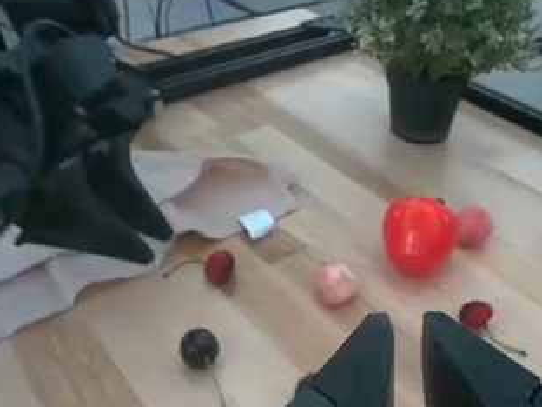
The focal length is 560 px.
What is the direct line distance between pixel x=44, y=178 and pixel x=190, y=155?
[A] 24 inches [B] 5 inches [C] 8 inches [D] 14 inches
C
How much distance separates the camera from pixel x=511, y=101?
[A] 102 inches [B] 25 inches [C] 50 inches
B
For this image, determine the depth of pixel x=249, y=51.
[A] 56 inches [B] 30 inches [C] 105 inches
B
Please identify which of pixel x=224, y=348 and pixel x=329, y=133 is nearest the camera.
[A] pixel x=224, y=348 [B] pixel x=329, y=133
A
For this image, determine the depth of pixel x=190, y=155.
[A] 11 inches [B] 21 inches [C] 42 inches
B
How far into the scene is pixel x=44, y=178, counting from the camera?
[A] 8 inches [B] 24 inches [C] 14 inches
C
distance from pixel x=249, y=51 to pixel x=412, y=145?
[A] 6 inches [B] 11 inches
B
